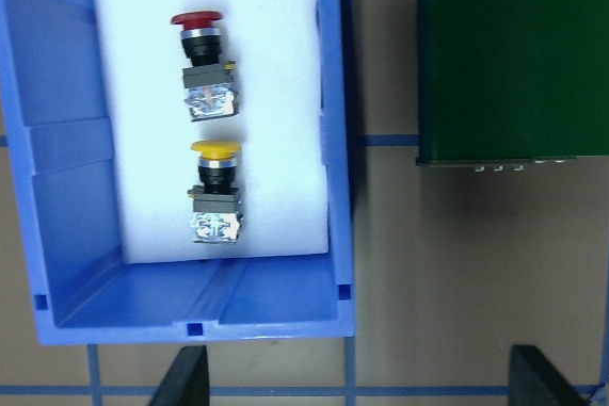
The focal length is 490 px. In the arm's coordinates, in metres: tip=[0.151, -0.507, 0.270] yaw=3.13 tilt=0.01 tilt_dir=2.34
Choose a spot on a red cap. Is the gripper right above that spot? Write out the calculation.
Red cap: pixel (202, 18)
Going straight down, the gripper lands at: (343, 232)
Gap right in the picture ≈ -0.104 m
Gap up in the picture ≈ 0.153 m
Picture right, in the arm's axes = (cos(yaw), sin(yaw)) = (cos(3.13), sin(3.13)) = (-1.000, 0.012)
Picture up, in the arm's axes = (-sin(yaw), cos(yaw)) = (-0.012, -1.000)
Move = gap right * picture right + gap up * picture up = -0.104 * (-1.000, 0.012) + 0.153 * (-0.012, -1.000) = (0.102, -0.154) m
Target = tip + move = (0.151, -0.507) + (0.102, -0.154) = (0.253, -0.661) m
Distance to move = sqrt(0.102^2 + (-0.154)^2) = 0.185 m
Lined up (within 0.02 m)? 0.185 >= 0.02, so no
